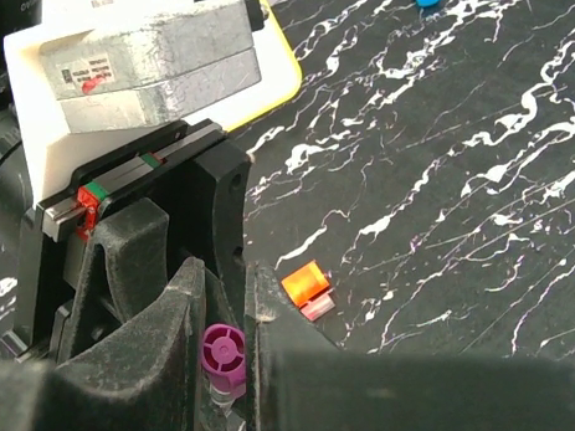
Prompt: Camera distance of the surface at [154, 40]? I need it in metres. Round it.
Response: 0.11 m

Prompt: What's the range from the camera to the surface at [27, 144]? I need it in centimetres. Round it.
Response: 14 cm

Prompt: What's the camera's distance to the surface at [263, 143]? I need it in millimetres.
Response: 583 mm

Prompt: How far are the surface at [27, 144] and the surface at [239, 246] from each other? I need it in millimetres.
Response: 88 mm

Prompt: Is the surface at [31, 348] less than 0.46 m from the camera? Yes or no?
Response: yes

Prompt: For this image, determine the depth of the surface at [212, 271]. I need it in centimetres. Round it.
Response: 20 cm

